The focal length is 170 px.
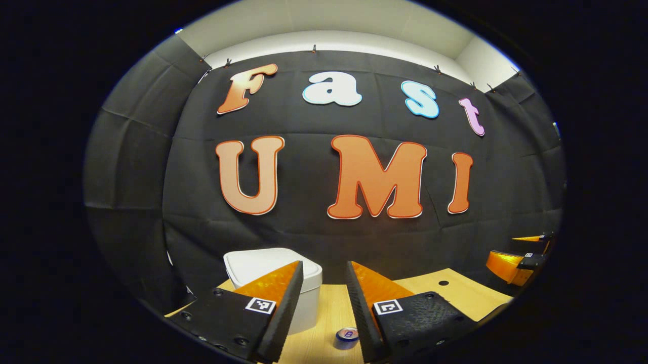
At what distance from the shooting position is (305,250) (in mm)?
570

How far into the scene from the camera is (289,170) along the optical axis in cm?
54.4

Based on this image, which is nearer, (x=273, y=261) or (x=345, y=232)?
(x=273, y=261)

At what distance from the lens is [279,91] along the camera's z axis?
0.566 meters

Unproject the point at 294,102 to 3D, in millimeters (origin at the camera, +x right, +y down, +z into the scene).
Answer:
(-121, -375, 556)

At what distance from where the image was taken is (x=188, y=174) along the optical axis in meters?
0.529

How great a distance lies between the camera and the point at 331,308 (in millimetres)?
421

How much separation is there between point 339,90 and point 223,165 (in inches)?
23.24

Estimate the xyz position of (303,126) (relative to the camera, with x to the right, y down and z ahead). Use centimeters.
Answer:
(-7.8, -24.5, 54.6)

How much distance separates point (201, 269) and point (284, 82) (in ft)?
3.638

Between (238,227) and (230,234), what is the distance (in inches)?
2.32

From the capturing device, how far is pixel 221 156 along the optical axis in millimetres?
562

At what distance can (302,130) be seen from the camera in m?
0.545

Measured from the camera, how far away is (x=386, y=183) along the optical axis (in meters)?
0.534

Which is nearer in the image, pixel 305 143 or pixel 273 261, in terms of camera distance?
pixel 273 261

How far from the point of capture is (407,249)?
56.1 centimetres

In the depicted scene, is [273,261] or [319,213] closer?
[273,261]

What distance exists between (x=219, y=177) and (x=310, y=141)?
1.338ft

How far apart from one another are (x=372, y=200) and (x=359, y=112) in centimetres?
37.6

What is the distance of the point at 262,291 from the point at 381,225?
0.545 m

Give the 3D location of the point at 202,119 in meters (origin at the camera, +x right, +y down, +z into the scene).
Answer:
(-0.599, -0.375, 0.560)
